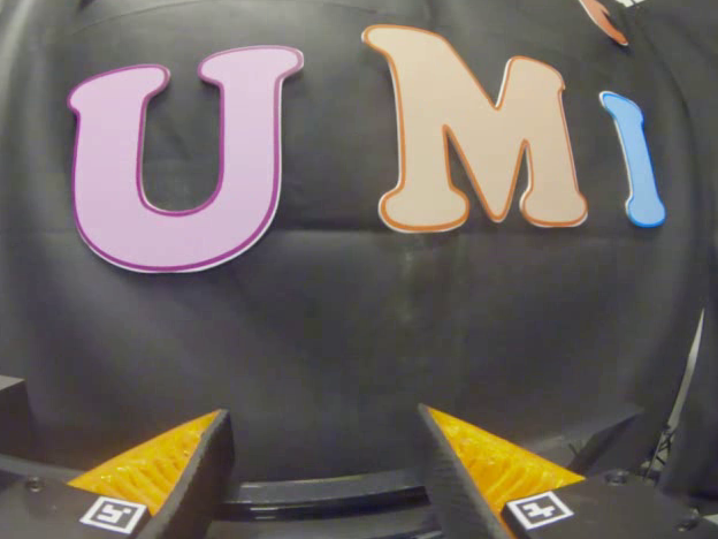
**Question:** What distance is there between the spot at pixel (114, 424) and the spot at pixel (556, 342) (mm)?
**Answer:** roughly 622 mm

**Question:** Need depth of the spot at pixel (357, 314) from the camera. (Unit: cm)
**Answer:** The depth is 42.7 cm.

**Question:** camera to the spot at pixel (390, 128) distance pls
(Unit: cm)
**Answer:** It's about 42.4 cm away.

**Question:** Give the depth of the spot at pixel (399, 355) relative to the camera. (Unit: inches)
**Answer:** Looks like 17.3 in.

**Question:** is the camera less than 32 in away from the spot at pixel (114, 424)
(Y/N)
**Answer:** Y

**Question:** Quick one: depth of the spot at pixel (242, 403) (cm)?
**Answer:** Maybe 40.7 cm.

